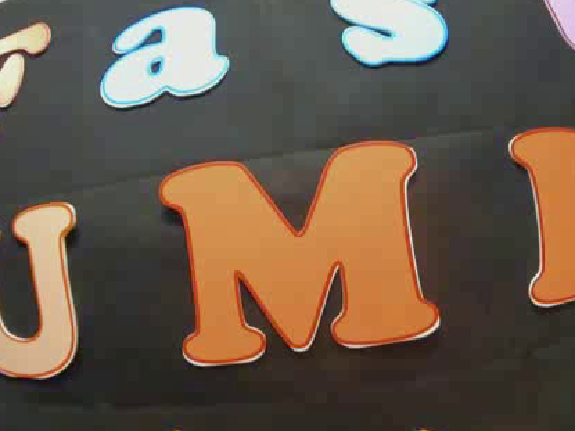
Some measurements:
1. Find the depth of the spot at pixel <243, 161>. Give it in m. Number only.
0.633
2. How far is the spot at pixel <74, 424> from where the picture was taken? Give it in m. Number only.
0.603
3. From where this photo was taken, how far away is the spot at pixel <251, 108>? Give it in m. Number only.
0.650
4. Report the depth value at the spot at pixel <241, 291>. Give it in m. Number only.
0.605
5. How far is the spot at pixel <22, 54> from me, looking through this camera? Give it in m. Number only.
0.724
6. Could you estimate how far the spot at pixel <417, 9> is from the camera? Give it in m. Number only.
0.659
